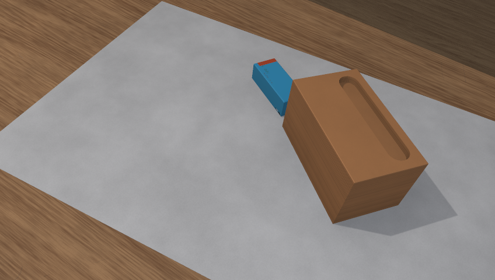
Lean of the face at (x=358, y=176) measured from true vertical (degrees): 90
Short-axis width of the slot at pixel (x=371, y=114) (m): 0.018
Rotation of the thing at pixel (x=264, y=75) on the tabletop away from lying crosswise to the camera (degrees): 62
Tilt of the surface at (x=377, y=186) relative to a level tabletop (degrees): 90
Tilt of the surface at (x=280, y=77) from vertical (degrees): 90
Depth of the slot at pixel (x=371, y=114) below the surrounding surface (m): 0.007
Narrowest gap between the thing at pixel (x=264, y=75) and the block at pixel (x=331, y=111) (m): 0.011
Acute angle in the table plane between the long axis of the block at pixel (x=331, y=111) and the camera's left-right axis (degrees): 71
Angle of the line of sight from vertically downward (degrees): 40
